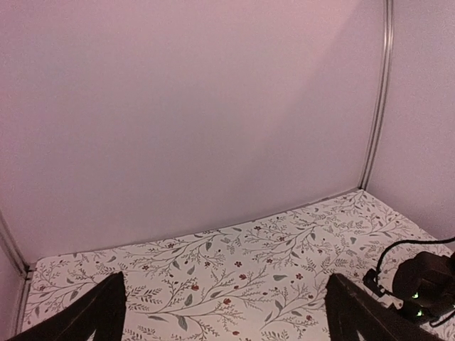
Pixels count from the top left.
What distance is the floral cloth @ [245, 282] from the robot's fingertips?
0.434 m
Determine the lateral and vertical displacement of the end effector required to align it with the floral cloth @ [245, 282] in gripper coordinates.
right 0.042 m; down 0.341 m
